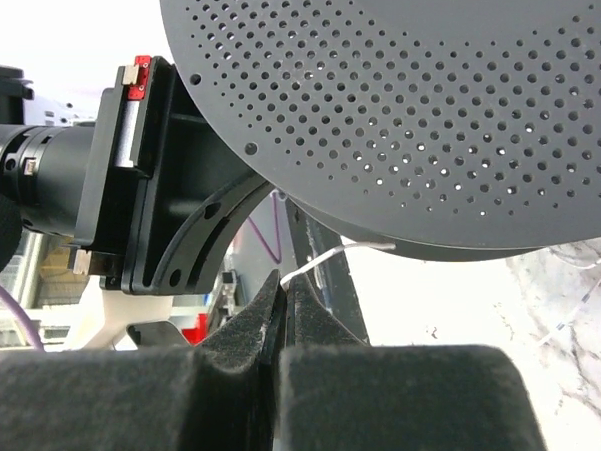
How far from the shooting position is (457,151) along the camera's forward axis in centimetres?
9.5

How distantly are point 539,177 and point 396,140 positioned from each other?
35 mm

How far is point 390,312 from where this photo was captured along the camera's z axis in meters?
0.359

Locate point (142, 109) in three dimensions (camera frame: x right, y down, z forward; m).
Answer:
(-0.064, -0.047, 0.160)

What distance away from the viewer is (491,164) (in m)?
0.093

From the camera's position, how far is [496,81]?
9.6 cm

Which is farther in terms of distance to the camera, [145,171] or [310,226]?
[310,226]

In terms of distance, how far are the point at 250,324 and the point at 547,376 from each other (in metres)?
0.206

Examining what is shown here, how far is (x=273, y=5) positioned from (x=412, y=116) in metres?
0.053

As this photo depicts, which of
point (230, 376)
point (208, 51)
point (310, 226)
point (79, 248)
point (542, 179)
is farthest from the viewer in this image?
point (310, 226)

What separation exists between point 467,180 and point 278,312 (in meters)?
0.057

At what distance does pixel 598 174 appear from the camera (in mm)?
88

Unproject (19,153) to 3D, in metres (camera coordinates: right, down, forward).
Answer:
(-0.129, -0.033, 0.181)

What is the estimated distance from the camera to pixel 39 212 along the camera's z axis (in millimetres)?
180

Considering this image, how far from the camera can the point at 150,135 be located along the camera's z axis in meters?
0.163

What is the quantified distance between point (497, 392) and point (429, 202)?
0.226 feet

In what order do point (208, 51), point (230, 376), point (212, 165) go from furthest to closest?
point (212, 165) → point (208, 51) → point (230, 376)

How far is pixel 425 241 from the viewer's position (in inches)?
3.73

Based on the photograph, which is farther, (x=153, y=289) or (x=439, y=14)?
(x=153, y=289)

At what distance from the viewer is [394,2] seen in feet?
0.343

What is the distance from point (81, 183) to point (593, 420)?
0.886ft

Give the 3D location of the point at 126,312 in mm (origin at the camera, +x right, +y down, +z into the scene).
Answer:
(-78, 39, 177)

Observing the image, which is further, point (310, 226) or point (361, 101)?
point (310, 226)
